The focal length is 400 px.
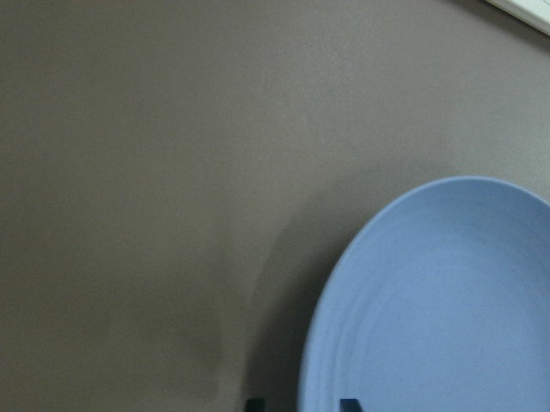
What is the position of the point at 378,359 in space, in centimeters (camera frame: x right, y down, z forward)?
(5.1, 7.5, 20.0)

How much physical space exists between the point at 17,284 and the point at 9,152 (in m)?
0.055

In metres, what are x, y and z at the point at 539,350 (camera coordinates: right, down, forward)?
(0.159, 0.086, 0.239)

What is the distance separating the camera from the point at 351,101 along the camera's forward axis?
0.762 feet

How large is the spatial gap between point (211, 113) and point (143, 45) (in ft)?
0.151

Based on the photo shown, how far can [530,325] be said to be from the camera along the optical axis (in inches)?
9.47

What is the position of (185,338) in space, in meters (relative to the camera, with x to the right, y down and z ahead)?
(-0.039, 0.057, 0.174)

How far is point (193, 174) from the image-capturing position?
191mm

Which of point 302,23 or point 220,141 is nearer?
point 220,141

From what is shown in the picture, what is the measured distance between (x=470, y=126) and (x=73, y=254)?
24.4cm

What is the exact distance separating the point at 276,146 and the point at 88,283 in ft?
0.359

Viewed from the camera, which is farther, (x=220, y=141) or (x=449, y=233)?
(x=449, y=233)

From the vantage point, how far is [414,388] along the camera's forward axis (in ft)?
0.670

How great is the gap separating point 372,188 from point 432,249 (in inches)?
1.89

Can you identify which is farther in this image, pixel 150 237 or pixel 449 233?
pixel 449 233

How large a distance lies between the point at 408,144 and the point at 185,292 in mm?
156

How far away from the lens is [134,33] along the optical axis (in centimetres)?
19.4

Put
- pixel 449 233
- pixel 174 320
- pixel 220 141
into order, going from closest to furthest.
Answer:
pixel 174 320 < pixel 220 141 < pixel 449 233

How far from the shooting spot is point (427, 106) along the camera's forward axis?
0.253m

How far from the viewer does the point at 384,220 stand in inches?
7.66

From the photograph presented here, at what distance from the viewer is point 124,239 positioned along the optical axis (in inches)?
6.84

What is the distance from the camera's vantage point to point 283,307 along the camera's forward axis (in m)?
0.193

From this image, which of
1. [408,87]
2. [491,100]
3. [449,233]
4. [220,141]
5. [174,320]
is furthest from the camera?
[491,100]
